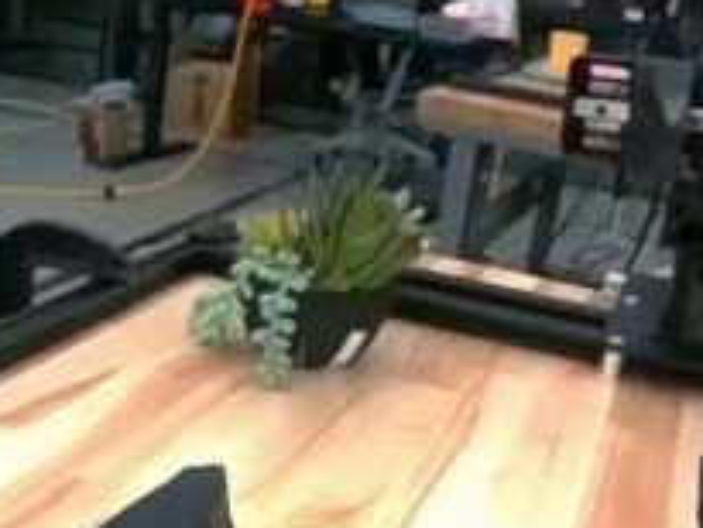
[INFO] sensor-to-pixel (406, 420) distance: 62 centimetres
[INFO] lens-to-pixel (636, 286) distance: 80 centimetres
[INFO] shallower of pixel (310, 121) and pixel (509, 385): pixel (509, 385)
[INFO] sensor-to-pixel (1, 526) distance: 45 centimetres
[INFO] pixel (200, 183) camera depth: 423 centimetres
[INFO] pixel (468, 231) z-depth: 224 centimetres
